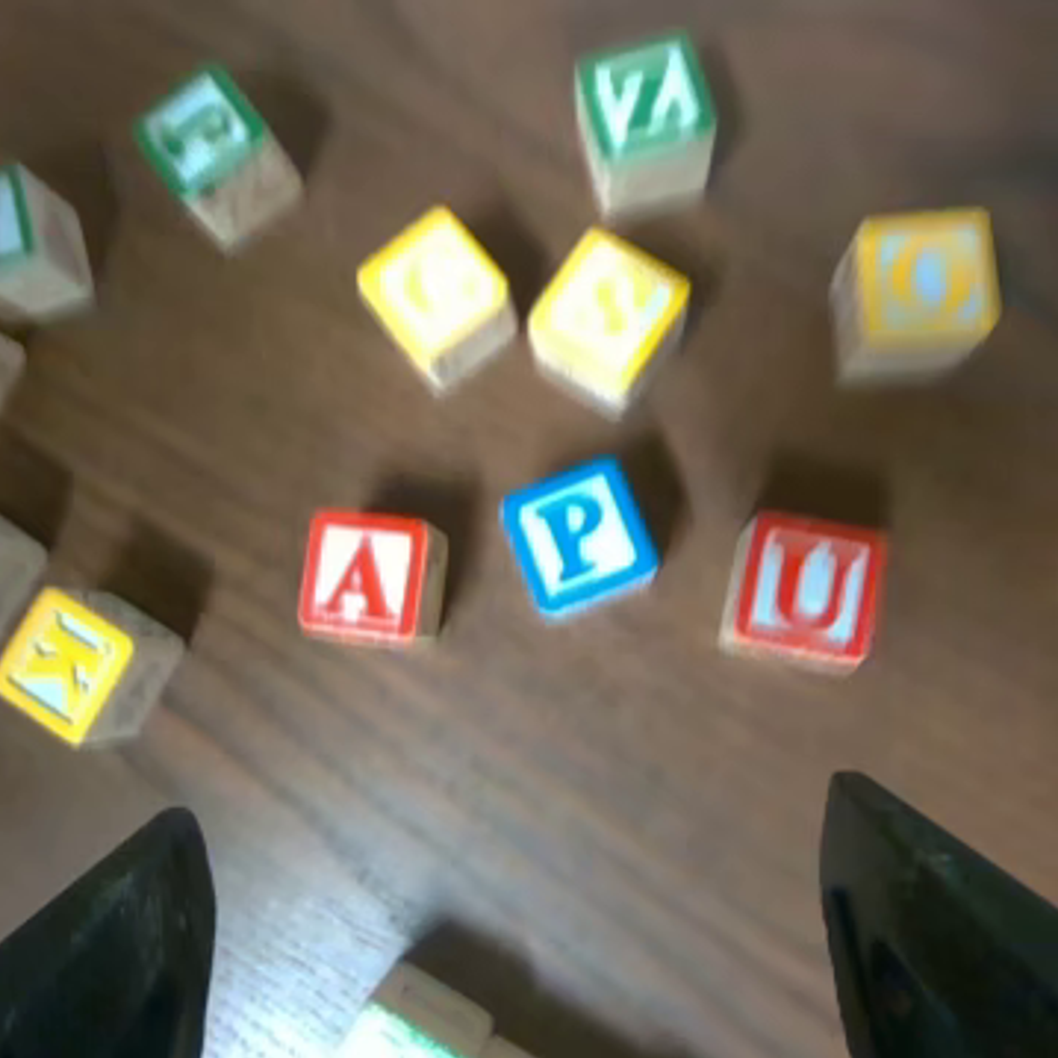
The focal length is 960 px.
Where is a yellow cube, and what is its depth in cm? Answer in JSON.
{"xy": [434, 290], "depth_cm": 24.2}
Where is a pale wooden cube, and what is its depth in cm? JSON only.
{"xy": [4, 222], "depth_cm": 26.3}
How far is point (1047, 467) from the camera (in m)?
0.243
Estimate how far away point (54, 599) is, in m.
0.245
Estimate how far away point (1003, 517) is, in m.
0.243
